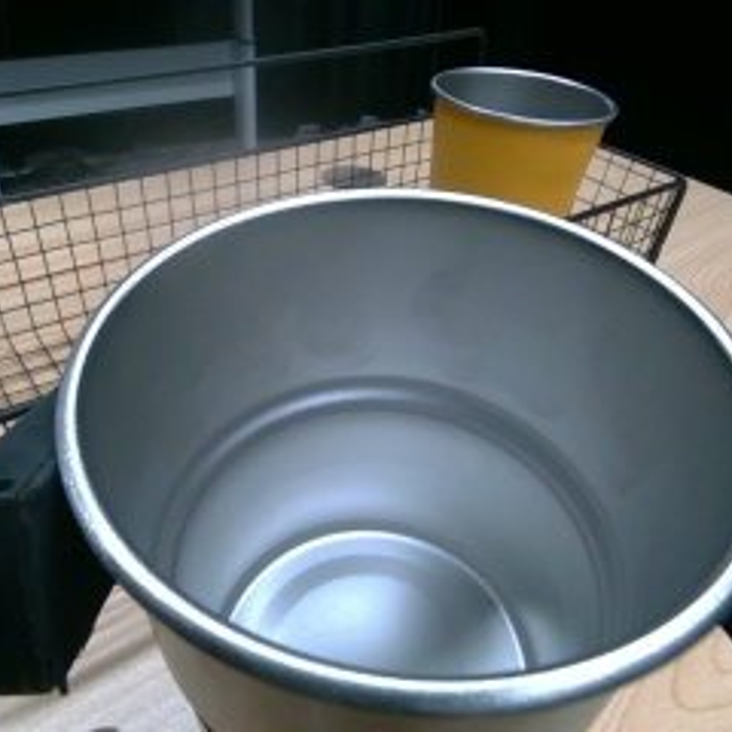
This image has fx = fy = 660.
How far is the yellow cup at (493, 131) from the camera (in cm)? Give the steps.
True size ≈ 7.1 cm
Edge pixels: (434, 118), (592, 153)
Apparent size = √((592 − 434)² + (153 − 118)²) = 162 px
Depth = focal length × true size / apparent size = 660 × 7.1 / 162 = 28.9 cm
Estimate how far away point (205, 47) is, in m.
1.78
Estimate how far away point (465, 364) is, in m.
0.10
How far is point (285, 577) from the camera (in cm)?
11.9
